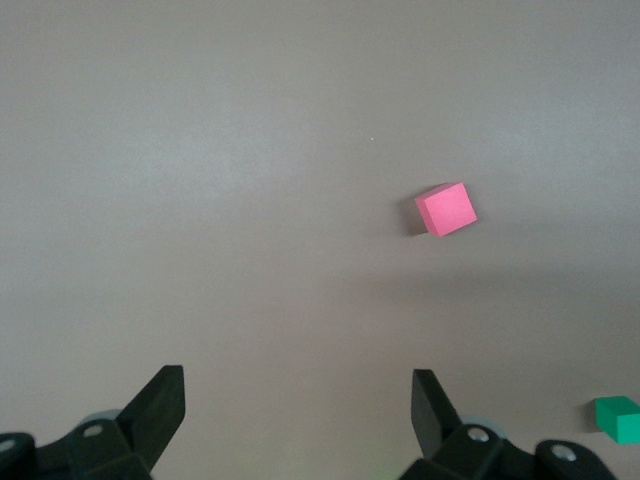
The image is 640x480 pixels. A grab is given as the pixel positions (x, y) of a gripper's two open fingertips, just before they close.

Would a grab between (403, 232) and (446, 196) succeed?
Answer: No

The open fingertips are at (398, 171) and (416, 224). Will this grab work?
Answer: No

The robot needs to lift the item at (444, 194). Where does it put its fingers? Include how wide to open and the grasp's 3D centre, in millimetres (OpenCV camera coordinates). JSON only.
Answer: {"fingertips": [[414, 217], [467, 188]], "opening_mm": 88, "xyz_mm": [176, -61, 577]}

